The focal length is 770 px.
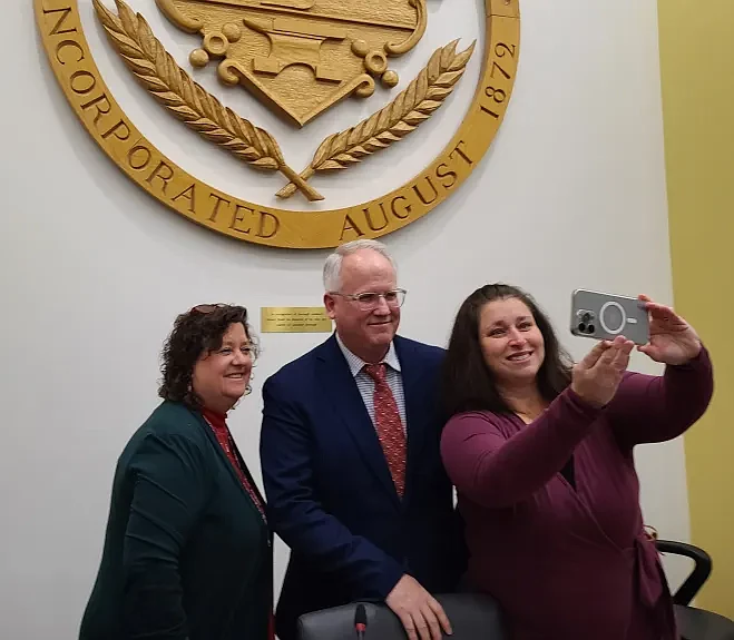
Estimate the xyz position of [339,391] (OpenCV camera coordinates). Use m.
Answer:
(-0.05, 0.13, 1.43)

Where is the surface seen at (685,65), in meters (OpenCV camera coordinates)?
(1.04, -0.83, 2.53)

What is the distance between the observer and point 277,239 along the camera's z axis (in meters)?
2.06

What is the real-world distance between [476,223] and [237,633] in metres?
1.39

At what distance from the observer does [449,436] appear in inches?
49.6

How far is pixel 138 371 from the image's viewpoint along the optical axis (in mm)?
1934

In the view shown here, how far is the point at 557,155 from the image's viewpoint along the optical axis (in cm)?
243

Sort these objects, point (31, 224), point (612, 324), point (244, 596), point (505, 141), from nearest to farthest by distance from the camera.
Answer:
point (612, 324) → point (244, 596) → point (31, 224) → point (505, 141)

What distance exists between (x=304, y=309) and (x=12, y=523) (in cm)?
87

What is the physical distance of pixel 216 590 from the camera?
4.31 feet

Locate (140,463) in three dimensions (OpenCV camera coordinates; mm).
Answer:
(-369, 235, 1266)

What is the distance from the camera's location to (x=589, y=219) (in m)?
2.45

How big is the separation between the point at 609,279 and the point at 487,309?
1.25m

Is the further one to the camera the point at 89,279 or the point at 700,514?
the point at 700,514

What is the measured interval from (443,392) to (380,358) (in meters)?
0.17

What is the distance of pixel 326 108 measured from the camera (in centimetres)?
216

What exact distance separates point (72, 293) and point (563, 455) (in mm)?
1304

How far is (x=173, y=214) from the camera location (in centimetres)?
199

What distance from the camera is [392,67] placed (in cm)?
228

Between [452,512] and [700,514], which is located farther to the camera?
[700,514]

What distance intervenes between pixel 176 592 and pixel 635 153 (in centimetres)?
201

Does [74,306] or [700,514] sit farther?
[700,514]

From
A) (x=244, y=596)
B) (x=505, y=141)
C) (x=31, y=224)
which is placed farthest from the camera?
(x=505, y=141)
